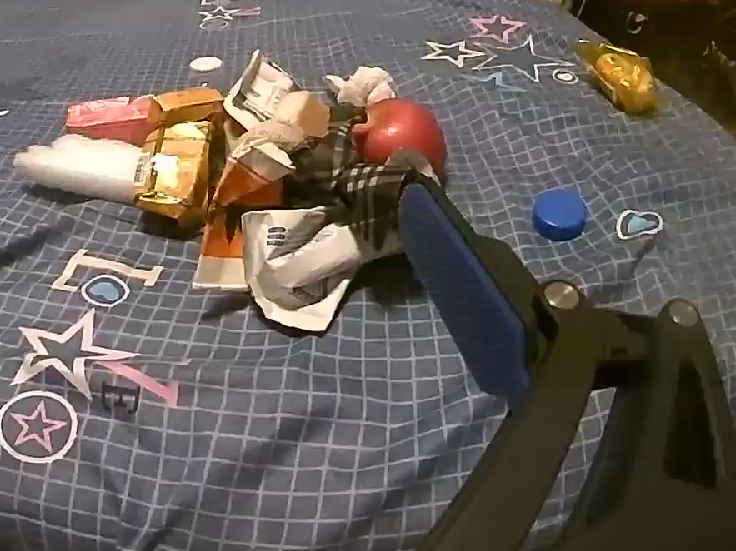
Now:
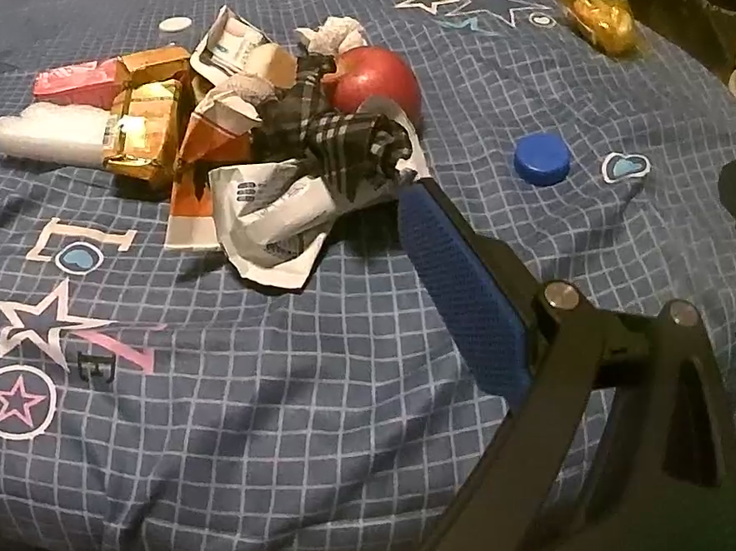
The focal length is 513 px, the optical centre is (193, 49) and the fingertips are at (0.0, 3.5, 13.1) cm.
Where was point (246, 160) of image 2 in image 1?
[277, 205]
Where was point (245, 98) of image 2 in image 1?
[278, 145]
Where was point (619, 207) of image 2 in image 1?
[631, 263]
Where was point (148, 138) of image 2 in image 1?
[180, 178]
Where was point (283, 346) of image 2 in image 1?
[304, 386]
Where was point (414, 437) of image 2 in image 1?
[424, 476]
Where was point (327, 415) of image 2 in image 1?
[343, 453]
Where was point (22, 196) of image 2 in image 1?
[50, 226]
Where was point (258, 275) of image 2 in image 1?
[283, 316]
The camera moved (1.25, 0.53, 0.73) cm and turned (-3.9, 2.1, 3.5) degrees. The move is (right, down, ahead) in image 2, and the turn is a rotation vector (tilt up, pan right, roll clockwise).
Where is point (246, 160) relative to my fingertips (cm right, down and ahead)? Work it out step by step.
Match in image 1: (277, 205)
Lens distortion: too large to triangulate
Depth by eye ≈ 27.7 cm
Right of the camera ≈ 3.0 cm
Down from the camera ≈ 6.2 cm
Offset = (right, down, depth) - fingertips = (3.0, 6.2, 27.7) - (0.0, 3.5, 13.1) = (3.0, 2.7, 14.6) cm
Would the fingertips close on that exact spot? no
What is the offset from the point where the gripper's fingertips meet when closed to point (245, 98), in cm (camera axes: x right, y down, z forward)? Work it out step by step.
Match in image 1: (278, 145)
Lens distortion: too large to triangulate
Depth by eye ≈ 33.4 cm
Right of the camera = (x - centre x) × depth / focal length = (245 - 193) × 33.4 / 513 = 3.4 cm
Down from the camera = (y - centre y) × depth / focal length = (98 - 49) × 33.4 / 513 = 3.2 cm
Offset = (right, down, depth) - fingertips = (3.4, 3.2, 33.4) - (0.0, 3.5, 13.1) = (3.4, -0.3, 20.3) cm
Would the fingertips close on that exact spot? no
